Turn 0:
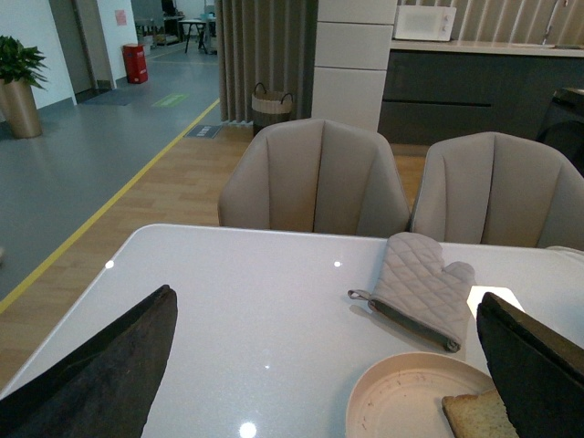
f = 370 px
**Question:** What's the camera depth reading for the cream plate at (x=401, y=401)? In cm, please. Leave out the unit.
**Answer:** 43.8

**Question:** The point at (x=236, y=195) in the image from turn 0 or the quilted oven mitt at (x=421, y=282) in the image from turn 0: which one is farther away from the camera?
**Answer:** point at (x=236, y=195) in the image from turn 0

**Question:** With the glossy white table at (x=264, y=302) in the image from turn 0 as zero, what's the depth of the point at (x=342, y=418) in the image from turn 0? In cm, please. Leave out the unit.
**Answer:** -17.2

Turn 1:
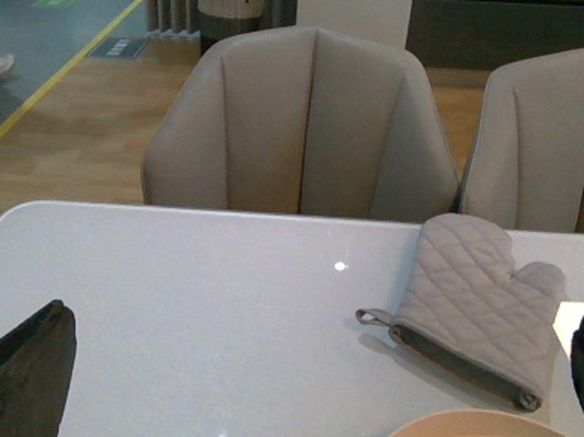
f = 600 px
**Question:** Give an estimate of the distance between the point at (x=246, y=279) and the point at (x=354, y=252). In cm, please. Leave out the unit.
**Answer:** 14.0

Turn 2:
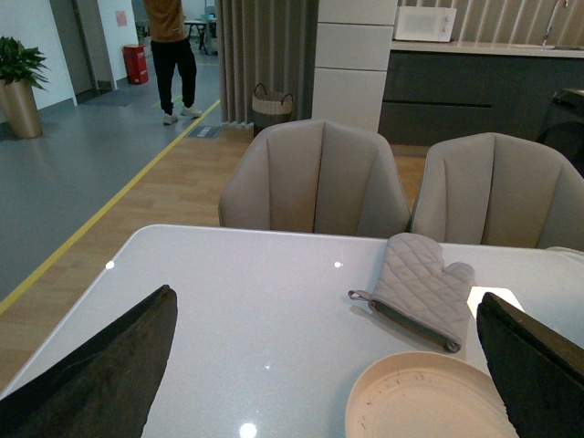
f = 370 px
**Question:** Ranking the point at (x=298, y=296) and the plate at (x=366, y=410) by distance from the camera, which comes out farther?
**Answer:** point at (x=298, y=296)

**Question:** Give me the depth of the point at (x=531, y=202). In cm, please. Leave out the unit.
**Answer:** 86.9

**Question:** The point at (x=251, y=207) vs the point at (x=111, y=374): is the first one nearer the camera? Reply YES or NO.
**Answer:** NO.

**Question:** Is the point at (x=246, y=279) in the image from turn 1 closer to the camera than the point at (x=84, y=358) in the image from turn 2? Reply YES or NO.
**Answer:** NO.

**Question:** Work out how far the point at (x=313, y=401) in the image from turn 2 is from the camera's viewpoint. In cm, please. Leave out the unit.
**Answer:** 44.8

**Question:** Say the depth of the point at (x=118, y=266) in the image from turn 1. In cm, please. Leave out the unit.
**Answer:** 68.1

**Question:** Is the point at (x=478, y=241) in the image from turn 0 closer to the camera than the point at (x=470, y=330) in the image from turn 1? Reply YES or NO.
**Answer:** NO.

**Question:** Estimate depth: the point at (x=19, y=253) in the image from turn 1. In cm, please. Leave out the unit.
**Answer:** 69.0

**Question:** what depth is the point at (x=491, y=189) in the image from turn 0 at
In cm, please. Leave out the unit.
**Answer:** 87.3

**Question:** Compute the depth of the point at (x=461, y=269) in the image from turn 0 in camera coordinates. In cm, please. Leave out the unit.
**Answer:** 64.1

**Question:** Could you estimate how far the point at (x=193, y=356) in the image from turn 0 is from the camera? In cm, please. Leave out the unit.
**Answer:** 50.2

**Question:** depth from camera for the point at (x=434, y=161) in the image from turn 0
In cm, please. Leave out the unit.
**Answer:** 85.3

